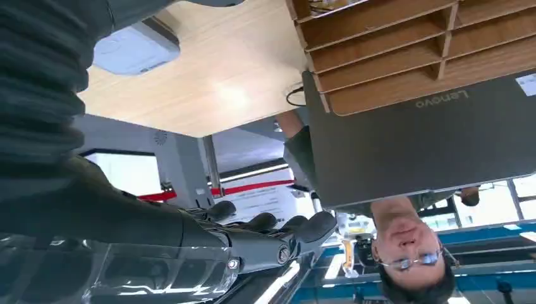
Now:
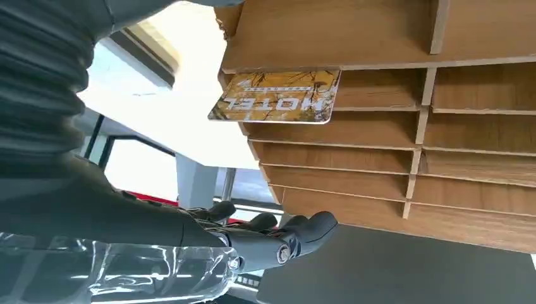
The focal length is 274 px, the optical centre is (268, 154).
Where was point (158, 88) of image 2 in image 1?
[169, 53]
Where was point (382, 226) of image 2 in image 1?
[422, 93]
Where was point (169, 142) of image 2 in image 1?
[163, 123]
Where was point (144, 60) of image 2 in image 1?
[152, 25]
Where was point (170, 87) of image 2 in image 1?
[178, 48]
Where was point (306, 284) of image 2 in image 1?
[359, 179]
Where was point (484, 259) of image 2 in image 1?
[488, 103]
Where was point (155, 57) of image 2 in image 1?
[158, 22]
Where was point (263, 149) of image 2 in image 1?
[314, 59]
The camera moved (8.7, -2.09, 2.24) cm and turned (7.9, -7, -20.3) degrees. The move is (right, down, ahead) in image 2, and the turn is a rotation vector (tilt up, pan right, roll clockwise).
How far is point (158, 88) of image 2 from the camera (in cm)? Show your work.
Match in image 1: (169, 53)
Lens distortion: small
Without the rotation = (169, 53) rotated by (-7.9, 7, 20.3) degrees = (240, 76)
Disparity in x = 240 - 158 = 82 px
Pixels from centre = 240 - 268 = -28 px
Depth = (focal length * move right - pixels from centre * move ahead) / disparity = (274 * 8.7 - (-28) * 2.24) / 82 = (2383.8 - (-62.72)) / 82 = 2446.52 / 82 = 29.8 cm
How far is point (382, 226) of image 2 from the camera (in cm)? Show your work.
Match in image 1: (422, 93)
Lens distortion: small
Without the rotation = (422, 93) rotated by (-7.9, 7, 20.3) degrees = (474, 195)
Disparity in x = 474 - 382 = 92 px
Pixels from centre = 474 - 268 = 206 px
Depth = (focal length * move right - pixels from centre * move ahead) / disparity = (274 * 8.7 - 206 * 2.24) / 92 = (2383.8 - 461.44) / 92 = 1922.36 / 92 = 20.9 cm
